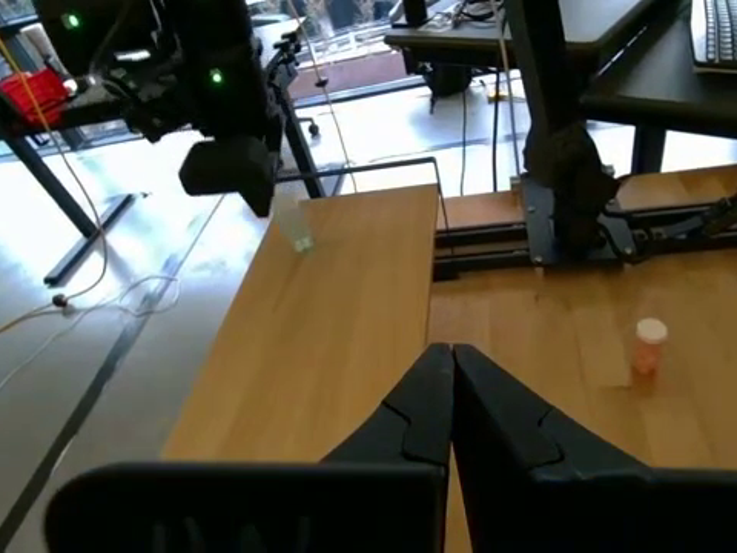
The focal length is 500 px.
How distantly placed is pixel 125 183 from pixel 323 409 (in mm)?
3673

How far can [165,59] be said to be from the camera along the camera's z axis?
39.1 cm

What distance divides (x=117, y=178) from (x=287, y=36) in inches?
79.19

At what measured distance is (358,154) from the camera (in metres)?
3.083

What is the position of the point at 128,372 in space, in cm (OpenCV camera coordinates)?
(-96.5, 38.9, 207.1)

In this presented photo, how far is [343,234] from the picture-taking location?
1.798 feet

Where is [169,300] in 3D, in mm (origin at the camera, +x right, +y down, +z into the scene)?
(-928, 113, 2404)

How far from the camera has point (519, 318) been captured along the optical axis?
0.582 meters

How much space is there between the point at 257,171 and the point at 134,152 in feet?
13.204

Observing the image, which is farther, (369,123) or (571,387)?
(369,123)

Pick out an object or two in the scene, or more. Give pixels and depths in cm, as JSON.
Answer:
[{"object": "shelf", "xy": [326, 338], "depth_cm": 43.3}]

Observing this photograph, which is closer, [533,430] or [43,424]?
[533,430]

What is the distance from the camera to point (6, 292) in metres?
2.841

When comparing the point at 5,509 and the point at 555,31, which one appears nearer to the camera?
the point at 555,31

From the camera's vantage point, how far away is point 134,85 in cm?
40.0

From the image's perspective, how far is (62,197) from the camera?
287.5cm

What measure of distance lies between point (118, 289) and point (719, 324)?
104.16 inches

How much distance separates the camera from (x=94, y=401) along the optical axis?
6.509 ft
